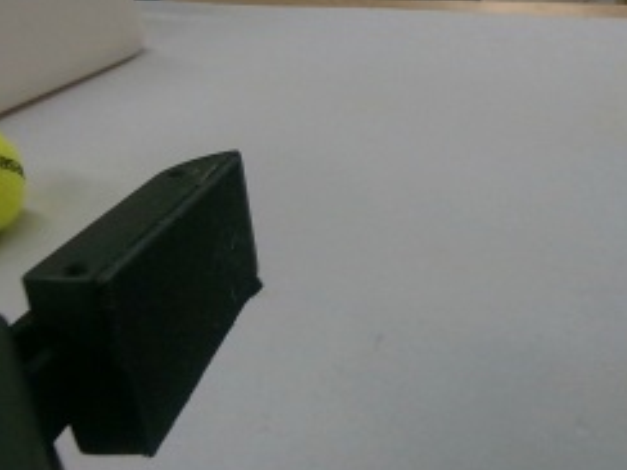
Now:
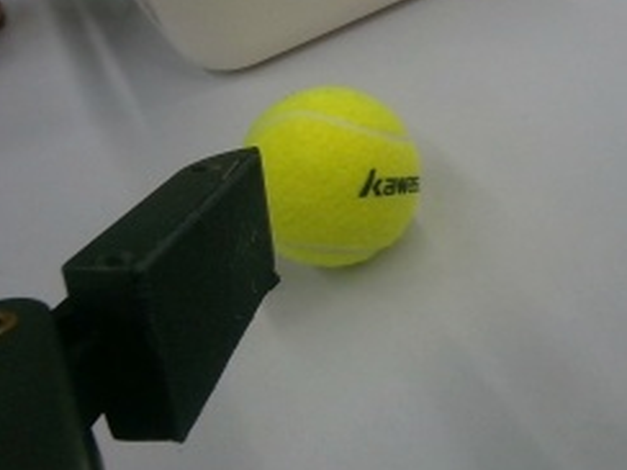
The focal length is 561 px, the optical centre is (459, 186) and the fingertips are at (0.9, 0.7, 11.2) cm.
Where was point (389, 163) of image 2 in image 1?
out of view
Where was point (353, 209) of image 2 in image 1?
out of view
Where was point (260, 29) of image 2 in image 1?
out of view
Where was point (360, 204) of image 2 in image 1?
out of view
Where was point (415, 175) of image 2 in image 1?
[6, 156]
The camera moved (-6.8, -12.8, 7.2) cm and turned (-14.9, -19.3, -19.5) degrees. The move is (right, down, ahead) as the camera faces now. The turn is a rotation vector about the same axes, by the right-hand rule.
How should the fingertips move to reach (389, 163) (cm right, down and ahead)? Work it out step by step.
In image 1: out of view, so can't triangulate
Depth ≈ 18.9 cm
Right of the camera = (x − centre x) × depth / focal length = (389 − 459) × 18.9 / 561 = -2.4 cm
Down from the camera = (y − centre y) × depth / focal length = (163 − 186) × 18.9 / 561 = -0.8 cm
Offset = (right, down, depth) − fingertips = (-2.4, -0.8, 18.9) − (0.9, 0.7, 11.2) = (-3.3, -1.5, 7.7) cm
Between the fingers? no
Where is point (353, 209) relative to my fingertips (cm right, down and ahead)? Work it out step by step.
In image 1: out of view, so can't triangulate
Depth ≈ 18.3 cm
Right of the camera = (x − centre x) × depth / focal length = (353 − 459) × 18.3 / 561 = -3.5 cm
Down from the camera = (y − centre y) × depth / focal length = (209 − 186) × 18.3 / 561 = 0.8 cm
Offset = (right, down, depth) − fingertips = (-3.5, 0.8, 18.3) − (0.9, 0.7, 11.2) = (-4.4, 0.1, 7.1) cm
Between the fingers? no
